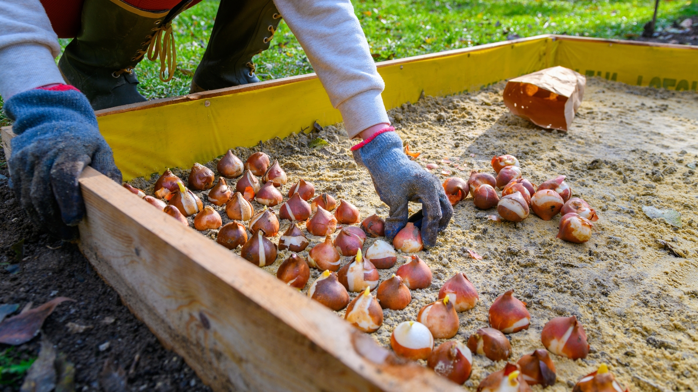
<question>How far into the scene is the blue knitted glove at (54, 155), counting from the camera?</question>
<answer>25.2 inches</answer>
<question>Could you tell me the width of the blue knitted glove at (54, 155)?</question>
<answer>4.8 inches</answer>
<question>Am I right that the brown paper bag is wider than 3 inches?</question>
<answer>yep</answer>
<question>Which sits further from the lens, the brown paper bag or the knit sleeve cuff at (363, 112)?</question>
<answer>the brown paper bag</answer>
